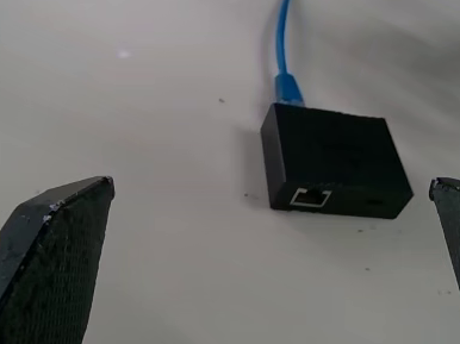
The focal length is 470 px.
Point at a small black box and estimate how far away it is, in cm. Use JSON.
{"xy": [331, 162], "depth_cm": 18.1}
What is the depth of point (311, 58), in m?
0.253
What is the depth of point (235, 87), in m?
0.227
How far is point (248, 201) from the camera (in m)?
0.185
